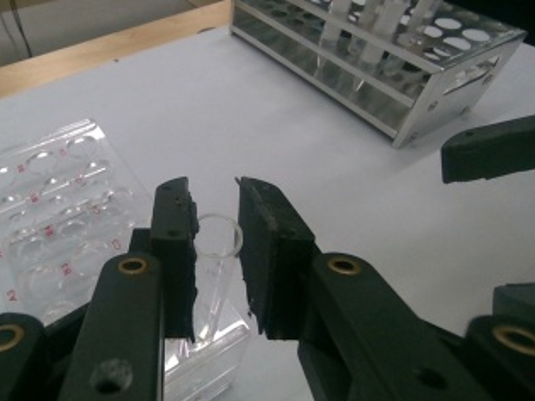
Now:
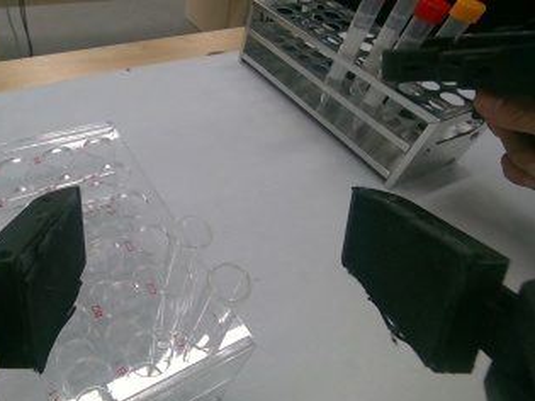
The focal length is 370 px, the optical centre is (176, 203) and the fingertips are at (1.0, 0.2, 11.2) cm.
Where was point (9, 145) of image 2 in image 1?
out of view
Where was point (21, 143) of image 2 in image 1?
[6, 152]
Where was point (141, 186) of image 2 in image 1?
[127, 181]
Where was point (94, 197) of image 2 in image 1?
[82, 199]
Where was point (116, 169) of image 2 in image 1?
[101, 166]
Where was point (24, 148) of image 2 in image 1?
[9, 157]
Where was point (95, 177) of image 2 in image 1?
[80, 178]
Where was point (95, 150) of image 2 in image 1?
[79, 150]
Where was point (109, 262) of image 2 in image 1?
[97, 264]
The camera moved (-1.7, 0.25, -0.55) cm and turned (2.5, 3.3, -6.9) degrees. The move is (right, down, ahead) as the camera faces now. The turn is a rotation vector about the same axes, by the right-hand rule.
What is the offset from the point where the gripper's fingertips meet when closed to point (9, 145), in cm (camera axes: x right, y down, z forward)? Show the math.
In image 1: out of view, so can't triangulate
Depth ≈ 20.6 cm
Right of the camera = (x - centre x) · depth / focal length = (9 - 176) · 20.6 / 370 = -9.3 cm
Down from the camera = (y - centre y) · depth / focal length = (145 - 203) · 20.6 / 370 = -3.2 cm
Offset = (right, down, depth) - fingertips = (-9.3, -3.2, 20.6) - (1.0, 0.2, 11.2) = (-10.3, -3.4, 9.4) cm
Is that point where the fingertips would close? no
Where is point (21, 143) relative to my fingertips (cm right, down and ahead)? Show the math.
In image 1: (6, 152)
Lens distortion: small
With the camera's turn undone = (6, 152) rotated by (-2.5, -3.3, 6.9) degrees = (-13, 145)
Parallax in x = -13 - 21 = -34 px
Pixels from centre = -13 - 176 = -189 px
Depth = (focal length · move right - pixels from centre · move ahead) / parallax = (370 · (-1.7) - (-189) · (-0.55)) / (-34) = (-629 - 103.95) / (-34) = -732.95 / (-34) = 21.6 cm
Right of the camera = (x - centre x) · depth / focal length = (21 - 176) · 21.6 / 370 = -9.0 cm
Down from the camera = (y - centre y) · depth / focal length = (143 - 203) · 21.6 / 370 = -3.5 cm
Offset = (right, down, depth) - fingertips = (-9.0, -3.5, 21.6) - (1.0, 0.2, 11.2) = (-10.0, -3.7, 10.4) cm
Is that point where the fingertips would close? no
